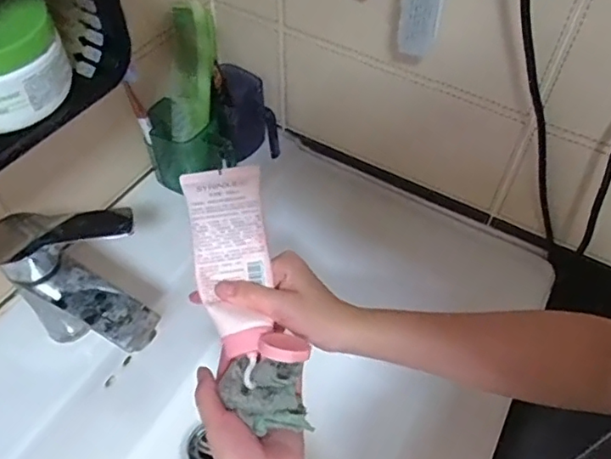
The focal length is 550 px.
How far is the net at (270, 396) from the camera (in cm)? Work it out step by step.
Endpoints: (219, 396), (302, 397)
Real size ≈ 6.5 cm
Apparent size = sqrt((302 - 219)^2 + (397 - 396)^2) = 83 px
Distance from the camera = focal length * real size / apparent size = 550 * 6.5 / 83 = 43.1 cm
